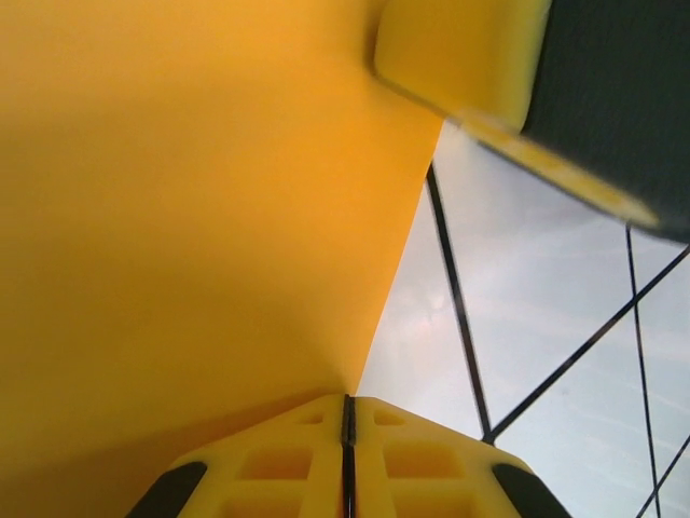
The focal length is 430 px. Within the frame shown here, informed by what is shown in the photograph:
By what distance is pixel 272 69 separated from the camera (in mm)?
82

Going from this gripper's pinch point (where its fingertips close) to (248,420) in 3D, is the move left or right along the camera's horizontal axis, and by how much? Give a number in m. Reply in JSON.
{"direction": "left", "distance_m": 0.020}

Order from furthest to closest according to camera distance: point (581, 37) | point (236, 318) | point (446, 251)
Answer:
point (446, 251) → point (236, 318) → point (581, 37)

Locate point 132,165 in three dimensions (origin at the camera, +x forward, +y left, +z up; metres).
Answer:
(0.070, 0.035, 0.016)

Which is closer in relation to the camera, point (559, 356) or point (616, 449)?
point (559, 356)

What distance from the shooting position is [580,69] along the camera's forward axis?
62 millimetres

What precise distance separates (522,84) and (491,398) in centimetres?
9.3

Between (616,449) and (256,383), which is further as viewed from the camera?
(616,449)

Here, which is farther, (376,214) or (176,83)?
(376,214)

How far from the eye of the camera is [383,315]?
101mm

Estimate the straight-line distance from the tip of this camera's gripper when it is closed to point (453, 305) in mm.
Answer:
41

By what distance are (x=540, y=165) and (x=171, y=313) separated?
0.257 ft

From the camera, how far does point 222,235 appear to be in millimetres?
79

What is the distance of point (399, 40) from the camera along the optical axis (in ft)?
0.277

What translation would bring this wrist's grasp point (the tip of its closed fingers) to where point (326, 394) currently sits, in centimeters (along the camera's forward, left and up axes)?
(0.1, 0.5, 0.5)

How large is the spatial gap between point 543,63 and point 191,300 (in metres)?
0.070

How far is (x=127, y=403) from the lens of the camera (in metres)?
0.074

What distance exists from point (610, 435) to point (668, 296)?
0.073 metres

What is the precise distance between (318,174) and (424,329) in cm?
4.8

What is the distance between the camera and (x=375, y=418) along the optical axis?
0.081m

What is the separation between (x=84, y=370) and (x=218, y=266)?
28mm

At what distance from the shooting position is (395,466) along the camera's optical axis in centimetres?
7.1

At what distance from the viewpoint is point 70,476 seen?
7.1cm

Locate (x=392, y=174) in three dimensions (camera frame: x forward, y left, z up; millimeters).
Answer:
(99, -12, 20)

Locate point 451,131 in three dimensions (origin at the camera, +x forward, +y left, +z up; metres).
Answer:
(0.109, -0.028, 0.033)

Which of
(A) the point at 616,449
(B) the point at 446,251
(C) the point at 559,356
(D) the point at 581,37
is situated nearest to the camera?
(D) the point at 581,37

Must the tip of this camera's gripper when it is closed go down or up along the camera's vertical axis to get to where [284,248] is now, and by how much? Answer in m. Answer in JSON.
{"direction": "up", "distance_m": 0.037}
